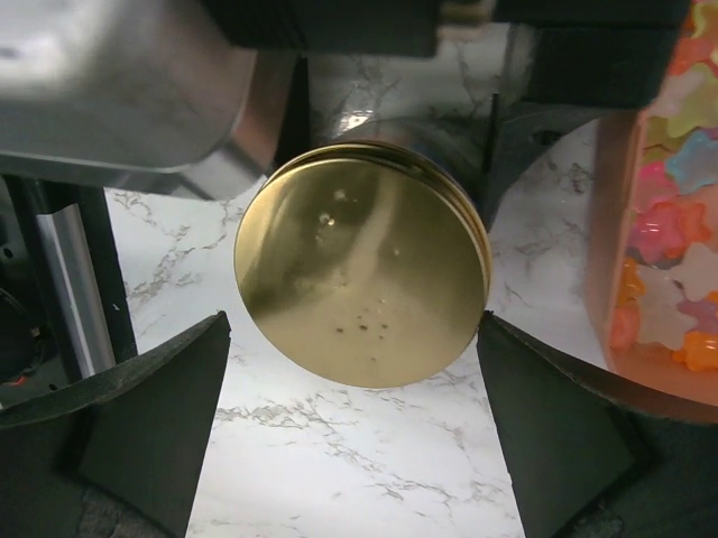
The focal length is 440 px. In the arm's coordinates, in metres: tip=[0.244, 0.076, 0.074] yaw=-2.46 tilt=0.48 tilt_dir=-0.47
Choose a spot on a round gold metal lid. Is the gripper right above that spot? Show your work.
Round gold metal lid: at (362, 257)
Spot straight below the gripper: (351, 331)
Error right in the image ≈ 0.004 m
Error up in the image ≈ 0.029 m
Image right, in the arm's axes = (cos(yaw), sin(yaw)) = (cos(-2.46), sin(-2.46)) = (-0.777, -0.630)
Image up, in the arm's axes = (-sin(yaw), cos(yaw)) = (0.630, -0.777)
Move = error right × image right + error up × image up = 0.004 × (-0.777, -0.630) + 0.029 × (0.630, -0.777) = (0.015, -0.025) m
Goal = tip + move = (0.244, 0.076) + (0.015, -0.025) = (0.259, 0.051) m
Distance to move = √(0.015² + (-0.025)²) = 0.029 m
Lined up (within 0.02 m)? 0.029 ≥ 0.02, so no
